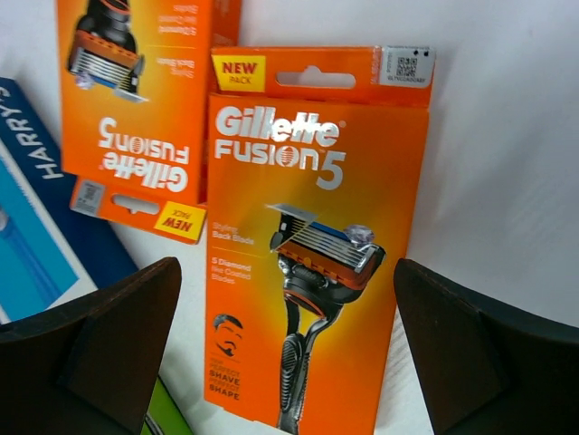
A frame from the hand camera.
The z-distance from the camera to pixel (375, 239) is 0.154 meters.
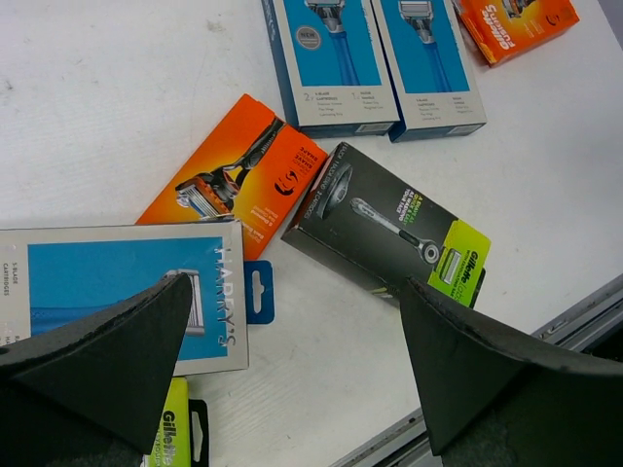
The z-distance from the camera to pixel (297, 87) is 0.368 meters.
